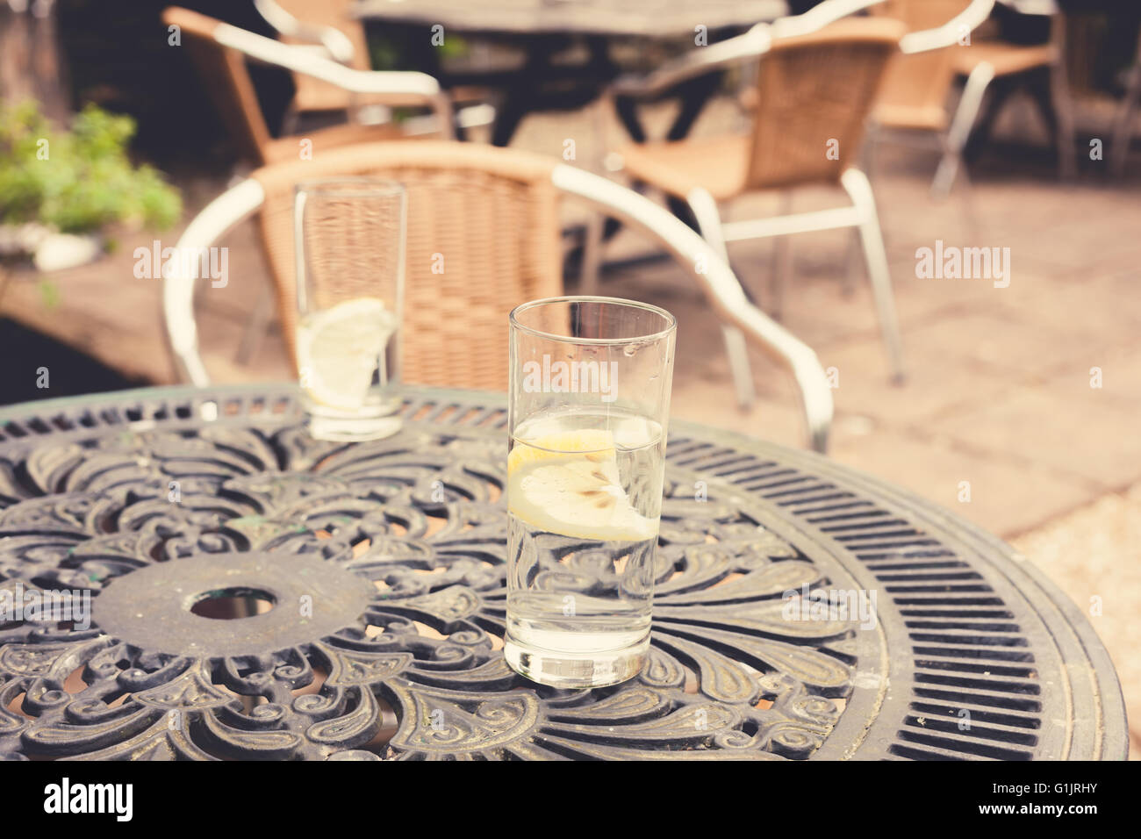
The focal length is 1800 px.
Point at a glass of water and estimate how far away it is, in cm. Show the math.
Location: (583, 485)
Opposite edges: (573, 687), (593, 297)
Size in the image = √((593 − 573)² + (687 − 297)²) = 391 px
True size ≈ 16.2 cm
Distance from the camera = focal length × true size ÷ size in the image = 1800 × 16.2 ÷ 391 = 74.6 cm
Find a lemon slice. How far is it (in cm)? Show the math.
Location: (574, 488)
Opposite edges: (512, 452), (656, 534)
Size in the image = √((656 − 512)² + (534 − 452)²) = 166 px
True size ≈ 6.8 cm
Distance from the camera = focal length × true size ÷ size in the image = 1800 × 6.8 ÷ 166 = 73.7 cm
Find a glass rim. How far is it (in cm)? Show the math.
Location: (592, 299)
Opposite edges: (508, 316), (677, 322)
Size in the image = √((677 − 508)² + (322 − 316)²) = 169 px
True size ≈ 7.1 cm
Distance from the camera = focal length × true size ÷ size in the image = 1800 × 7.1 ÷ 169 = 75.6 cm
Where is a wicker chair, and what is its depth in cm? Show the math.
Location: (478, 259)
Opposite edges: (190, 223), (811, 350)
Size in the image = √((811 − 190)² + (350 − 223)²) = 634 px
True size ≈ 44.8 cm
Distance from the camera = focal length × true size ÷ size in the image = 1800 × 44.8 ÷ 634 = 127.2 cm
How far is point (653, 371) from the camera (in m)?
0.745
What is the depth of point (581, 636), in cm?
74.1
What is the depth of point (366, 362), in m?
0.949
